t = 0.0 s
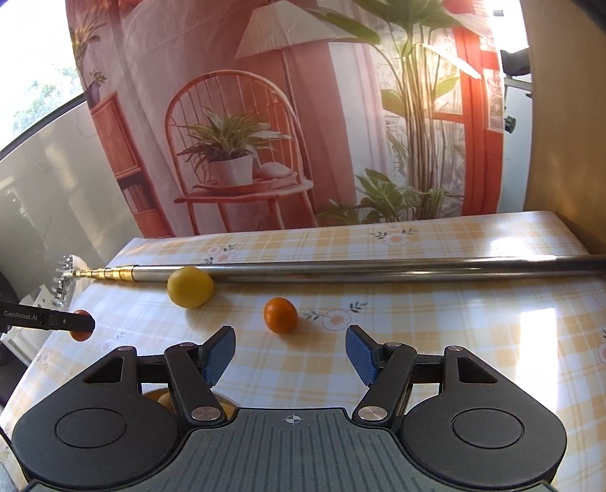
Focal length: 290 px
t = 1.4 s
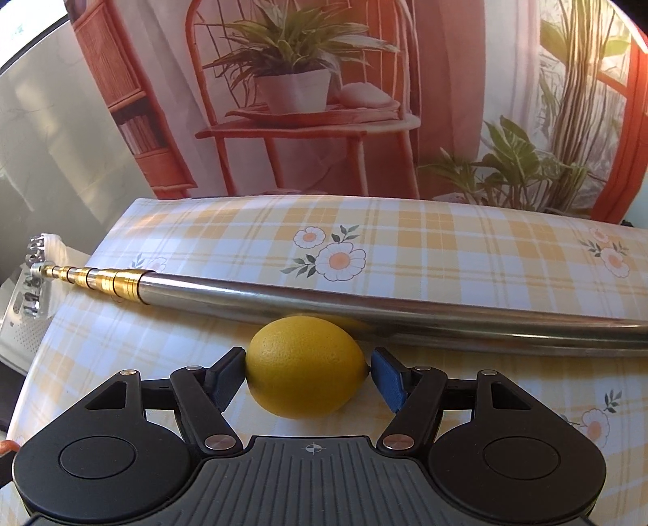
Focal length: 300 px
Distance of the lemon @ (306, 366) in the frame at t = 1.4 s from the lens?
Its depth is about 11.8 centimetres.
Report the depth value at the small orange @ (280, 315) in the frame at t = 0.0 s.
I'd say 28.8 centimetres.
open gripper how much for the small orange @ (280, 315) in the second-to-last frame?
My estimate is 4.1 centimetres.
